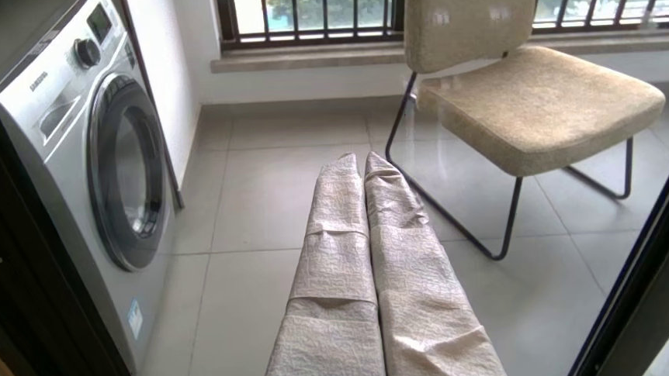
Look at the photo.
Please report the distance between the lens and the point at (262, 39). Use a full sentence.
Answer: The camera is separated from the point at (262, 39) by 2.19 meters.
Camera distance of the point at (119, 132)? Use a full sentence.
Answer: The point at (119, 132) is at a depth of 1.21 meters.
What is the distance between the camera and the point at (227, 258)? Use a full sentence.
Answer: The point at (227, 258) sits 1.62 meters from the camera.
Give me the depth of the point at (464, 208). Use a full sentence.
Answer: The distance from the camera to the point at (464, 208) is 1.78 meters.
Camera distance of the point at (220, 8)? Use a full sentence.
Answer: The camera's distance to the point at (220, 8) comes out to 2.10 meters.
distance the point at (193, 265) and the point at (262, 39)
Use a full sentence.
Answer: The point at (193, 265) and the point at (262, 39) sit about 1.08 meters from each other.
